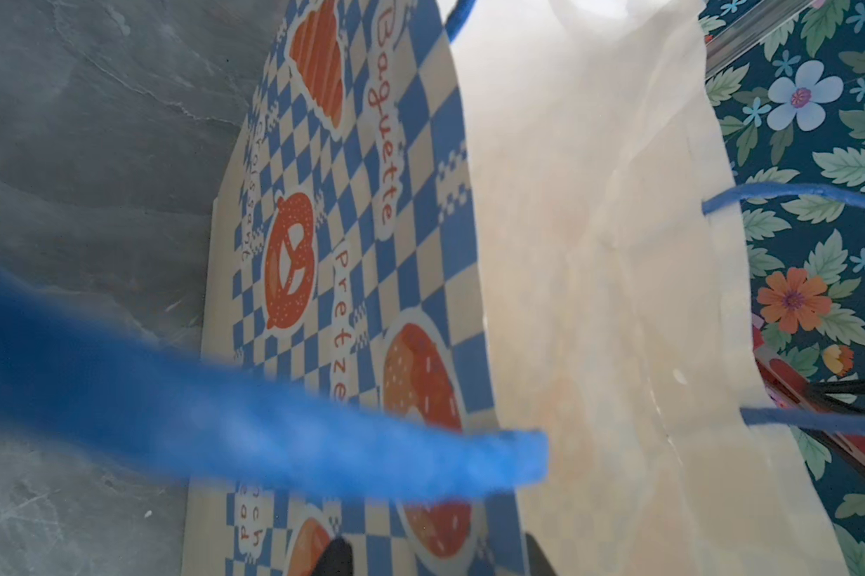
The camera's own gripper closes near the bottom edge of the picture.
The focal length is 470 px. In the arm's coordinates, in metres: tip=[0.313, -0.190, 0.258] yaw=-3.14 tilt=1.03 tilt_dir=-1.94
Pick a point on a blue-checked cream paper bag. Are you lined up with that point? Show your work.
Blue-checked cream paper bag: at (473, 264)
Going straight down, the gripper lands at: (223, 548)
Gap right in the image ≈ -0.015 m (measured in the arm's xy plane; from this camera angle, the point appears right of the landing spot)
Gap up in the image ≈ 0.042 m
Image right, in the arm's axes = (cos(yaw), sin(yaw)) = (cos(-3.14), sin(-3.14)) = (-1.000, -0.002)
Image up, in the arm's axes = (-sin(yaw), cos(yaw)) = (0.002, -1.000)
Move = gap right × image right + gap up × image up = -0.015 × (-1.000, -0.002) + 0.042 × (0.002, -1.000) = (0.015, -0.042) m
New position = tip + move = (0.313, -0.190) + (0.015, -0.042) = (0.328, -0.232) m
Length of the move = √(0.015² + (-0.042)²) = 0.045 m
Lined up (within 0.02 m)? 0.045 ≥ 0.02, so no
